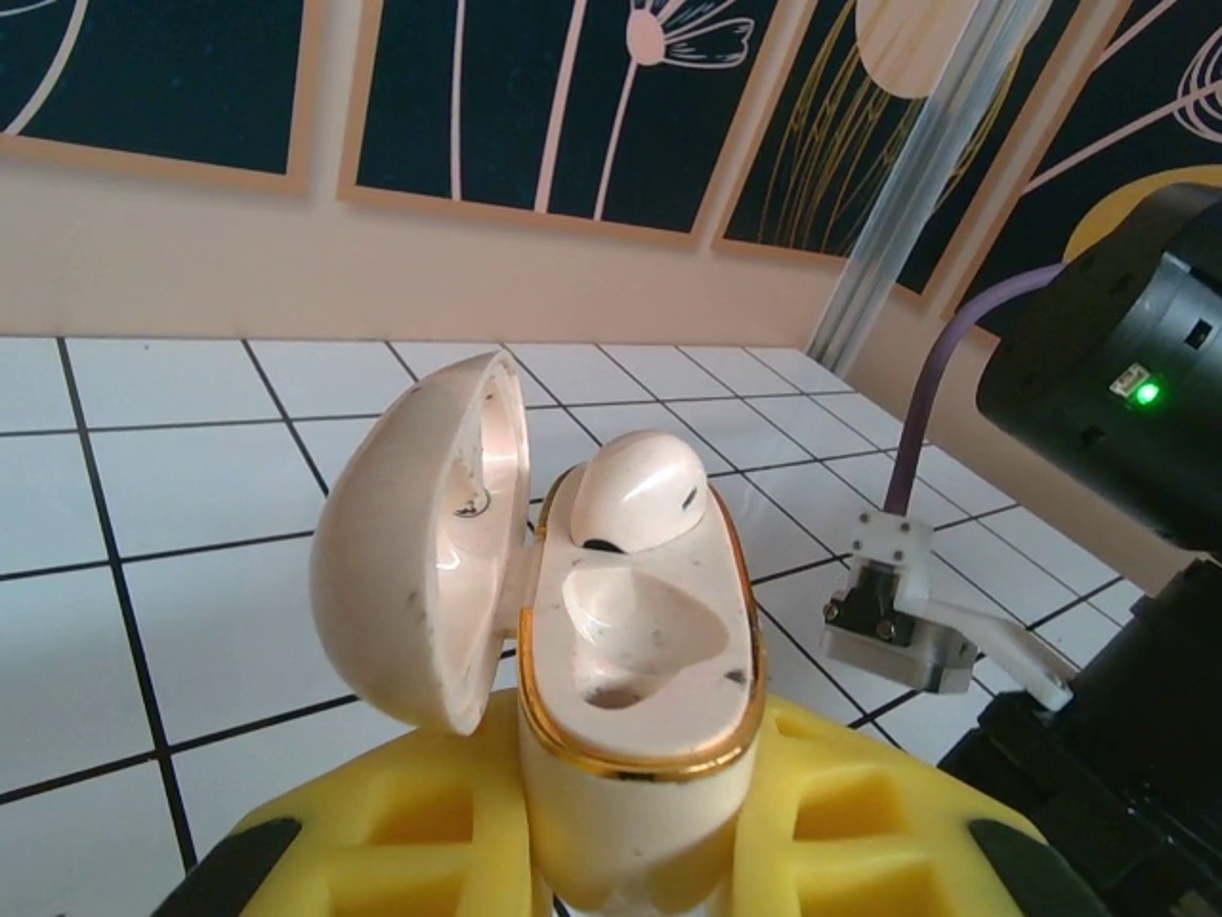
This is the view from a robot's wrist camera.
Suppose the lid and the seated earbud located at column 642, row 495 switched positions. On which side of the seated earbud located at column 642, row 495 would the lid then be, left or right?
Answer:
Right
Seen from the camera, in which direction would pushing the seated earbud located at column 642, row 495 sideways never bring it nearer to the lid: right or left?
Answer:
Right
